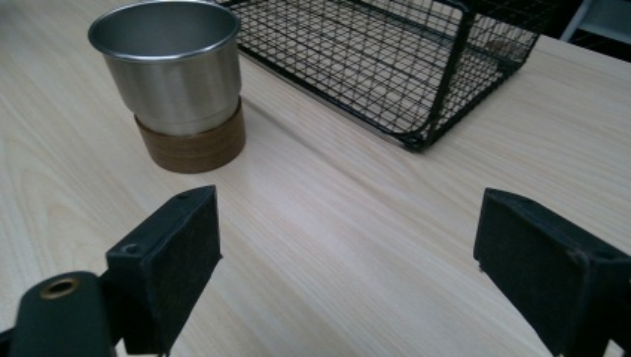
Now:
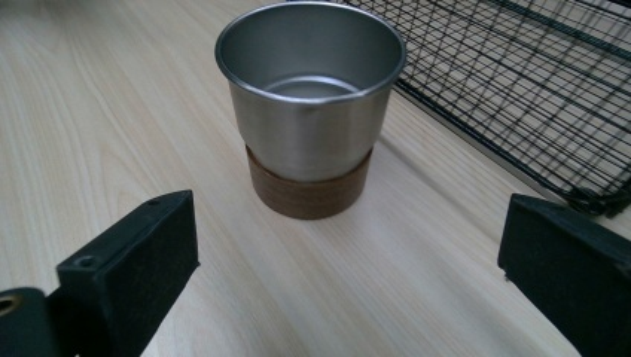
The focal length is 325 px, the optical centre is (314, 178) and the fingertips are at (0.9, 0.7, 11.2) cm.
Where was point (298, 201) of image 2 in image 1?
[180, 155]
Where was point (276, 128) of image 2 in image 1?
[149, 88]
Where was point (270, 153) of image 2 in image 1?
[150, 115]
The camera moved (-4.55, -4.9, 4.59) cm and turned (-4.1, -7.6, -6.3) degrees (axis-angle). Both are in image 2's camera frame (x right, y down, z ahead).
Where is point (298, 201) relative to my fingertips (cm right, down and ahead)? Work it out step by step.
In image 1: (180, 155)
Lens distortion: small
Corrected for the turn = (180, 155) rotated by (4.1, 7.6, 6.3) degrees = (231, 121)
Parallax in y = 121 - 201 = -80 px
Pixels from centre = 121 - 178 = -57 px
Depth = (focal length * move down - pixels from centre * move ahead) / parallax = (325 * (-4.9) - (-57) * 4.59) / (-80) = (-1592.5 - (-261.63)) / (-80) = -1330.87 / (-80) = 16.6 cm
Right of the camera = (x - centre x) * depth / focal length = (298 - 314) * 16.6 / 325 = -0.8 cm
Down from the camera = (y - centre y) * depth / focal length = (201 - 178) * 16.6 / 325 = 1.2 cm
Offset = (right, down, depth) - fingertips = (-0.8, 1.2, 16.6) - (0.9, 0.7, 11.2) = (-1.7, 0.5, 5.4) cm
If I closed now, would that point be between the fingertips? no
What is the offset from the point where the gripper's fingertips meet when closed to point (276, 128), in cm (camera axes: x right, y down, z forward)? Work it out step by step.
In image 1: (149, 88)
Lens distortion: small
Corrected for the turn = (149, 88) rotated by (4.1, 7.6, 6.3) degrees = (208, 53)
Parallax in y = 53 - 128 = -75 px
Pixels from centre = 53 - 178 = -125 px
Depth = (focal length * move down - pixels from centre * move ahead) / parallax = (325 * (-4.9) - (-125) * 4.59) / (-75) = (-1592.5 - (-573.75)) / (-75) = -1018.75 / (-75) = 13.6 cm
Right of the camera = (x - centre x) * depth / focal length = (276 - 314) * 13.6 / 325 = -1.6 cm
Down from the camera = (y - centre y) * depth / focal length = (128 - 178) * 13.6 / 325 = -2.1 cm
Offset = (right, down, depth) - fingertips = (-1.6, -2.1, 13.6) - (0.9, 0.7, 11.2) = (-2.5, -2.8, 2.4) cm
If I closed now, would that point be between the fingertips? no
